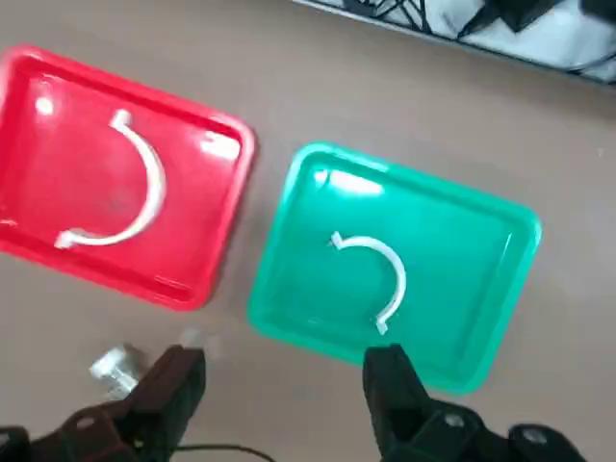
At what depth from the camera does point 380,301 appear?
51.2 cm

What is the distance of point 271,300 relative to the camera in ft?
1.675

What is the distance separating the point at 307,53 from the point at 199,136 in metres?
0.176

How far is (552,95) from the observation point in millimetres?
477

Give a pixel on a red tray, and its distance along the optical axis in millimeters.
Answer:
(197, 270), 511 millimeters

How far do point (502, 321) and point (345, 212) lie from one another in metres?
0.254

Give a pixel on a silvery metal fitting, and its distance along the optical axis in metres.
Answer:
(118,370), 0.487 metres

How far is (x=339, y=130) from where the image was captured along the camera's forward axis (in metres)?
0.487

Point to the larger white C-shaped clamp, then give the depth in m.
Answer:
(156,184), 0.496 m

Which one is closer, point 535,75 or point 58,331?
point 535,75

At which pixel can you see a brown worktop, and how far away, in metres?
[290, 96], 0.483 metres

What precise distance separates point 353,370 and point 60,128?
51.8 centimetres

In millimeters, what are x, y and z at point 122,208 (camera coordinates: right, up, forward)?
(-256, 36, 503)

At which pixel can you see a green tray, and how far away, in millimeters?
[462, 328], 515 millimeters

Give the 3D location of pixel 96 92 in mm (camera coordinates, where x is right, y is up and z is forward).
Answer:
(-282, 187, 486)

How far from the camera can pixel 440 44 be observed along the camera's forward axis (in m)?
0.470

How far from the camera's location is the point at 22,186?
1.646ft

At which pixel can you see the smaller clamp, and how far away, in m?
(397, 270), 0.501 m

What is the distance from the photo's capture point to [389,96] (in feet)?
1.577

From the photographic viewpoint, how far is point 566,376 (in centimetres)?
52.2

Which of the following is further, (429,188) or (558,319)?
(558,319)

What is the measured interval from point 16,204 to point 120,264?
6.38 inches
